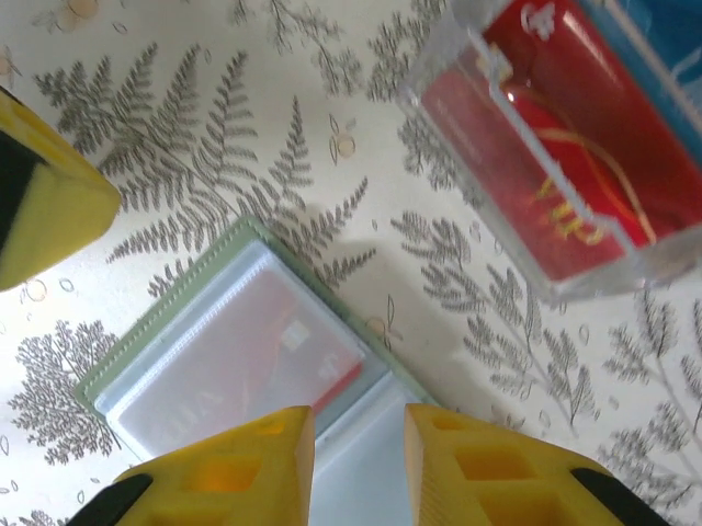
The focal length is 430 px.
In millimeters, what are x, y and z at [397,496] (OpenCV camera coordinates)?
(17, 91, 164)

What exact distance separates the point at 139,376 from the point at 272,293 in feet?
0.205

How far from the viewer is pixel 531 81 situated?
13.2cm

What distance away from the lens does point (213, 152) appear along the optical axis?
0.174 metres

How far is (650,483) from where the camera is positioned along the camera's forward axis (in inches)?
6.52

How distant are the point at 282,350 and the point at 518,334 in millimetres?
92

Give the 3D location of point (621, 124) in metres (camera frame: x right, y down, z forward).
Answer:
(0.078, -0.040, 0.123)

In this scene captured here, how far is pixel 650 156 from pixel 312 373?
0.132 metres

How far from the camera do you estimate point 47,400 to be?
0.594 feet

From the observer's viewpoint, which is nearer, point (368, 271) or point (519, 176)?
point (519, 176)

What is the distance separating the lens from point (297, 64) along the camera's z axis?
171mm

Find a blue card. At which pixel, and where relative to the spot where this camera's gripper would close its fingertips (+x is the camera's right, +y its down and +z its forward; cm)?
[658,32], offset (8.4, -10.0, 2.5)

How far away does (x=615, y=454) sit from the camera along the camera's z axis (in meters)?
0.166

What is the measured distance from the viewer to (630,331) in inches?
6.50

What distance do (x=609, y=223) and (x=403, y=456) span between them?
0.364ft

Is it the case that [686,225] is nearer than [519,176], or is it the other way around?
[686,225]

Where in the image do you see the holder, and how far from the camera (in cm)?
(199, 382), 16.6 cm

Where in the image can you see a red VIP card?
(550, 175)

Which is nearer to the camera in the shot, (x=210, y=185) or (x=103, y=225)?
(x=103, y=225)

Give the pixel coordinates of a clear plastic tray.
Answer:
[576, 287]

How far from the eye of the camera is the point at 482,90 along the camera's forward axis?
14.1cm
